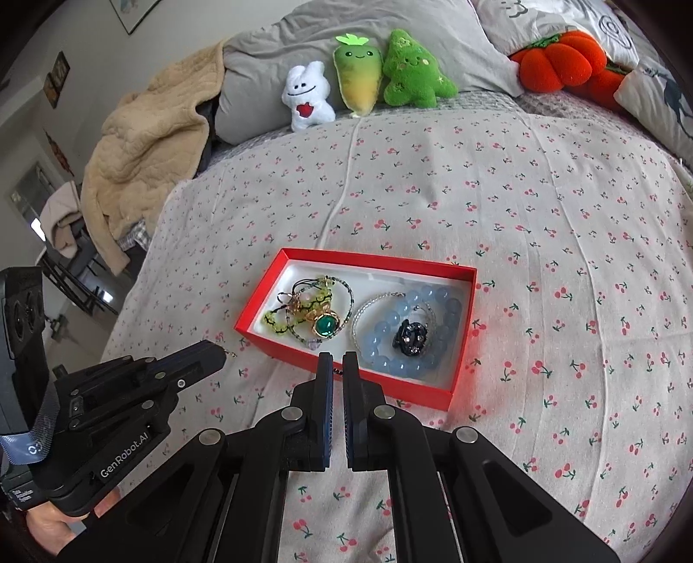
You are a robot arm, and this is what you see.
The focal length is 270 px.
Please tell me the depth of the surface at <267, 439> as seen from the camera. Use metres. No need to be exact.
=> 0.07
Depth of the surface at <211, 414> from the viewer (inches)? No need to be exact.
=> 9
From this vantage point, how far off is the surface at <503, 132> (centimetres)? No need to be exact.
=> 28
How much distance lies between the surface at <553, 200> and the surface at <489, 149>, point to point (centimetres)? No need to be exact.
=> 11
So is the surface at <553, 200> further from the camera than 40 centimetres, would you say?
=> Nope.
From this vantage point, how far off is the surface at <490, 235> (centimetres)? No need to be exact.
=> 23
